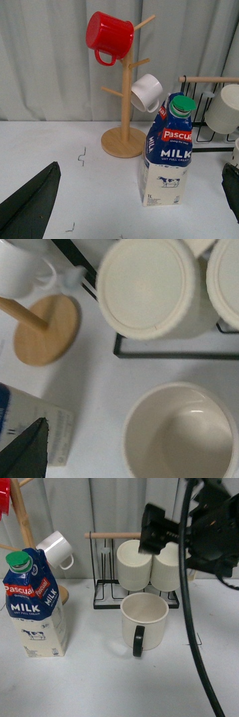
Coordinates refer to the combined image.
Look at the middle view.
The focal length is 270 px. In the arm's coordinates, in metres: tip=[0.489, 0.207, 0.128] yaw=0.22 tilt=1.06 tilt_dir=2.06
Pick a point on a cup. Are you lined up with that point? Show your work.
Cup: pixel (181, 444)
Where the gripper would land if lowered straight down: (215, 467)
Offset right in the picture ≈ -0.032 m
Offset up in the picture ≈ 0.023 m
Picture right, in the arm's axes = (cos(yaw), sin(yaw)) = (cos(0.22), sin(0.22)) = (0.976, 0.218)
Picture up, in the arm's axes = (-sin(yaw), cos(yaw)) = (-0.218, 0.976)
Move = offset right · picture right + offset up · picture up = -0.032 · (0.976, 0.218) + 0.023 · (-0.218, 0.976) = (-0.036, 0.015) m
Goal = tip + move = (0.489, 0.207) + (-0.036, 0.015) = (0.453, 0.222) m
Distance to move = √((-0.036)² + 0.015²) = 0.039 m
Lined up (within 0.02 m)? 0.039 ≥ 0.02, so no
